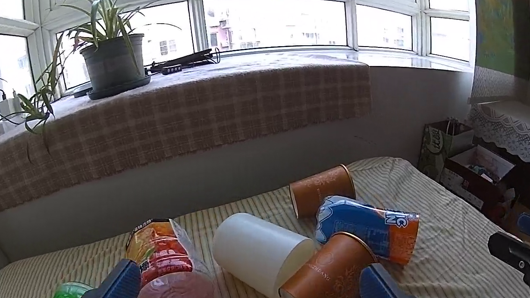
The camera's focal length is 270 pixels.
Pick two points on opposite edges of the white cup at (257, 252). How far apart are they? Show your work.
Physical span ≈ 6.9 cm
Edges: (240, 280), (276, 224)
Apparent span = √((276 − 240)² + (280 − 224)²) = 67 px
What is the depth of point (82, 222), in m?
0.454
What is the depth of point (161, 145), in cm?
45.6
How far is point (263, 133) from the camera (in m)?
0.518
